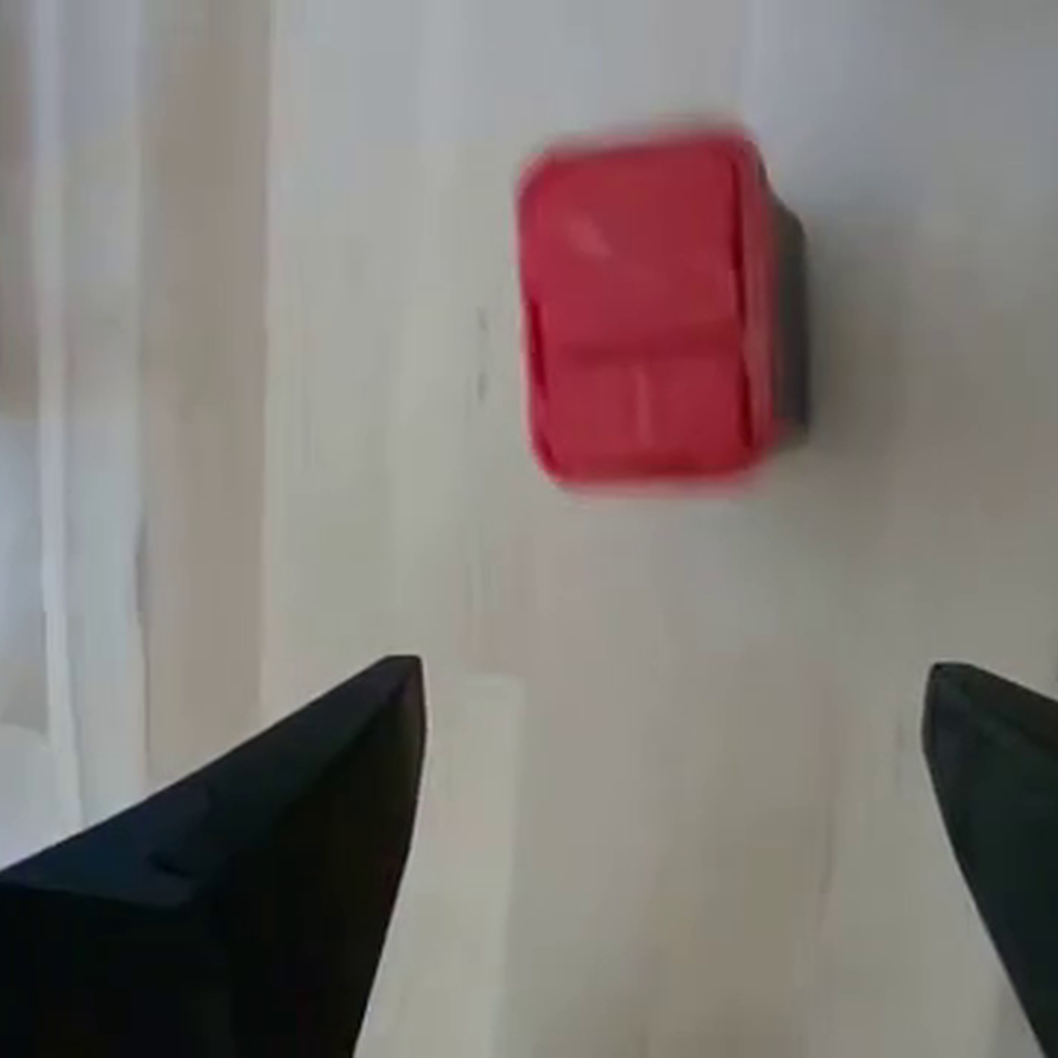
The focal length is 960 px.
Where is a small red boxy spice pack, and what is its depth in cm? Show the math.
Pixel: (656, 233)
Opposite edges: (653, 135), (675, 479)
Span in the image = sqrt((675 - 653)^2 + (479 - 135)^2) = 345 px
Actual span ≈ 6.2 cm
Distance = focal length * actual span / span in the image = 960 * 6.2 / 345 = 17.3 cm
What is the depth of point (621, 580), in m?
0.270
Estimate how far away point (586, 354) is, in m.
0.178
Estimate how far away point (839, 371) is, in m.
0.242
